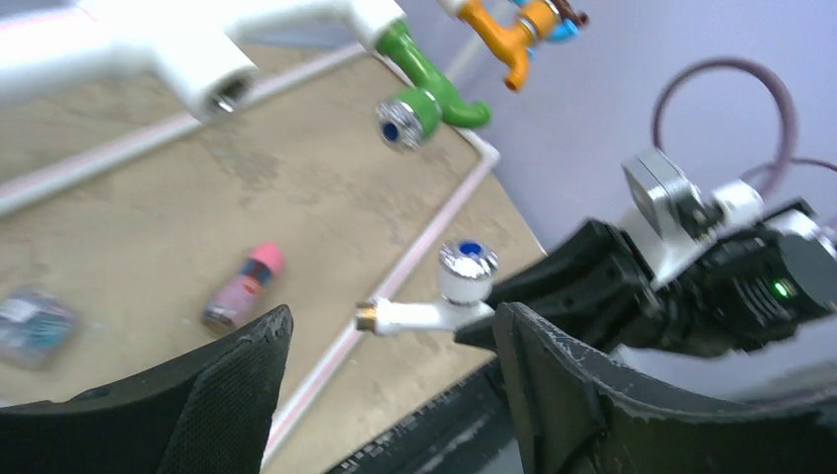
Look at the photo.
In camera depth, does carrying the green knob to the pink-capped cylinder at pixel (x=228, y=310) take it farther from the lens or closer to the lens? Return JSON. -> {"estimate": "farther"}
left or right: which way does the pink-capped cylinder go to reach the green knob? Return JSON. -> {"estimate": "right"}
